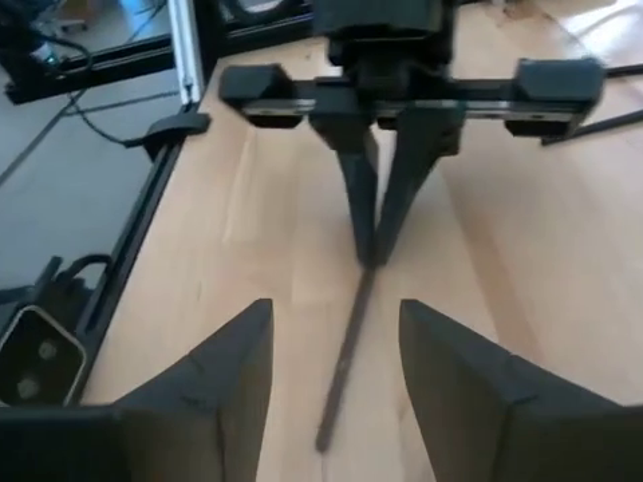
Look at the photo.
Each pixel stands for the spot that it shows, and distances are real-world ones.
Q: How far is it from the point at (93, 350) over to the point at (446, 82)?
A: 22.6 cm.
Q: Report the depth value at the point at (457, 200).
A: 25.3 cm.
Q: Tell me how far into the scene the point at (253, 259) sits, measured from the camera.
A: 25.0 cm.
